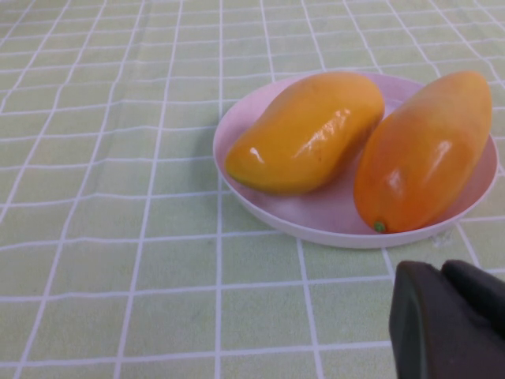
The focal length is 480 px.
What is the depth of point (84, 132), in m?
0.374
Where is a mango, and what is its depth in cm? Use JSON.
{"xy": [316, 126], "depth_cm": 27.7}
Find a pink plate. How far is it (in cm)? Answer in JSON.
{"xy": [323, 217], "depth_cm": 28.9}
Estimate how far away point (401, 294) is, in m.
0.108
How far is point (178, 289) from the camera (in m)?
0.258
